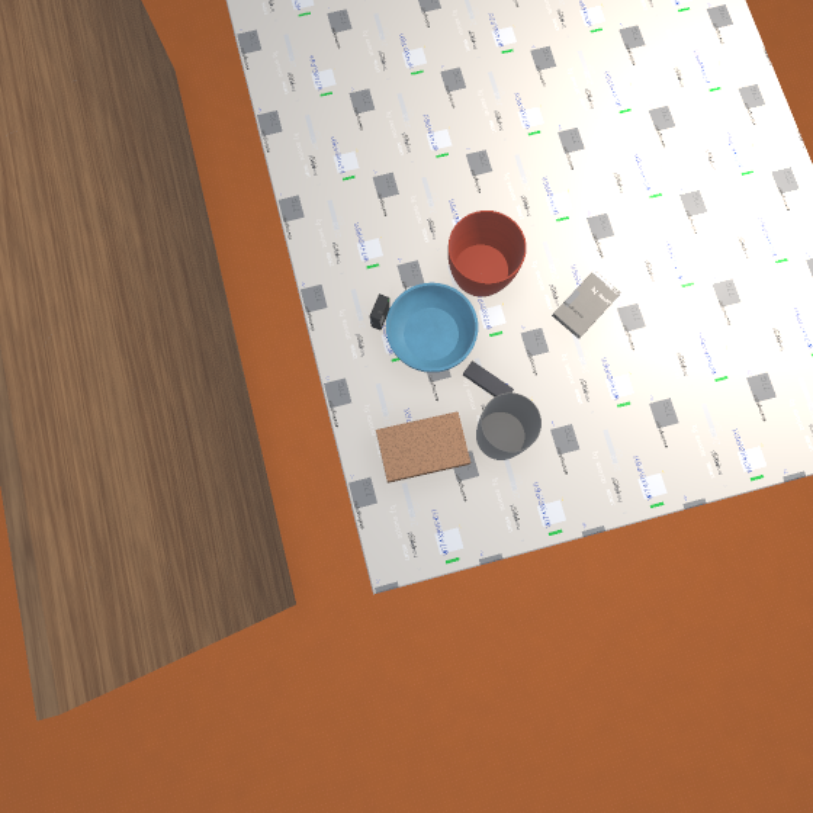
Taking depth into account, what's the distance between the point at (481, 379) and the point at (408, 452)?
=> 6.3 inches
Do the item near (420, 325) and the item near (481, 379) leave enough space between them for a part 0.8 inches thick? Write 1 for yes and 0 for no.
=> 0
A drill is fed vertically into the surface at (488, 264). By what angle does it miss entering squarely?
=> 0°
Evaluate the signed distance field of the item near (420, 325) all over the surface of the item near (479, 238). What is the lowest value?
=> 0.4 inches
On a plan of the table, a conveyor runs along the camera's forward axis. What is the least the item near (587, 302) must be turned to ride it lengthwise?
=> 43°
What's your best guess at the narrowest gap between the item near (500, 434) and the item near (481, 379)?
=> 0.4 inches
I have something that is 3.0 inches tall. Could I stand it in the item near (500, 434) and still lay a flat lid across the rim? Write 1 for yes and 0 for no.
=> 1
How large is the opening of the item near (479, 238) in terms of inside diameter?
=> 4.4 inches
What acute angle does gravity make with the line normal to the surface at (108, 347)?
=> 90°
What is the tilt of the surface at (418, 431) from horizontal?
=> 0°
